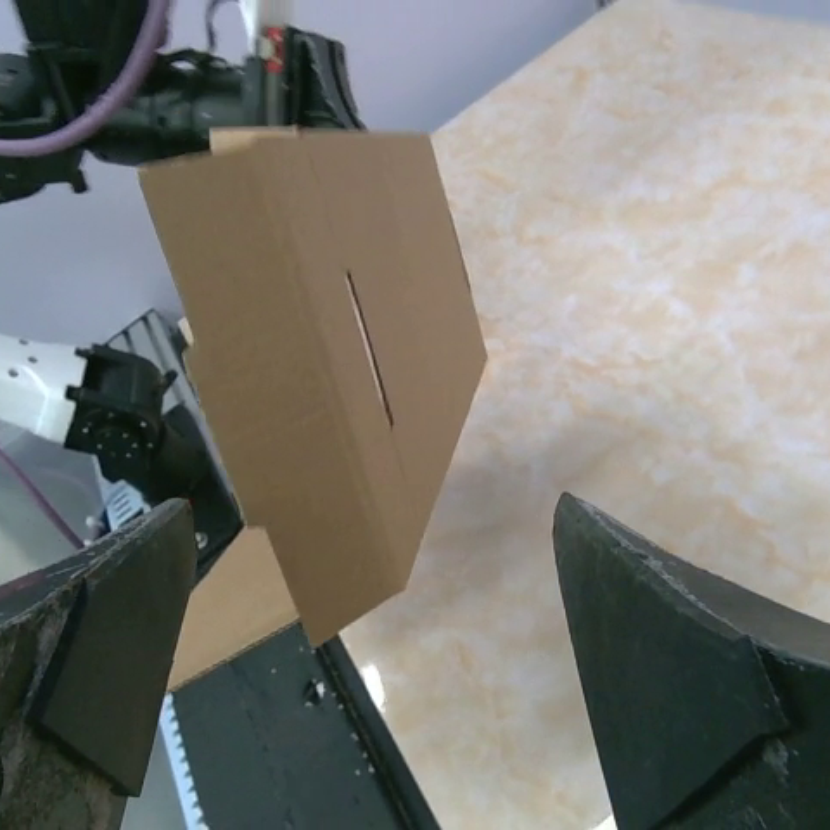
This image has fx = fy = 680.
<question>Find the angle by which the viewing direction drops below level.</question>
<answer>47°</answer>
